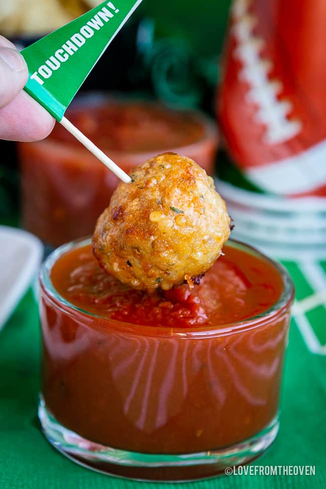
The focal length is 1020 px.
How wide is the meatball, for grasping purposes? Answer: approx. 3.4 centimetres
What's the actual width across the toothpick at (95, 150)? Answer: approx. 0.2 centimetres
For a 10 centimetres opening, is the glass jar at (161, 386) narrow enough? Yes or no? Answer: yes
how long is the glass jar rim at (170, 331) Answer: approx. 6.4 centimetres
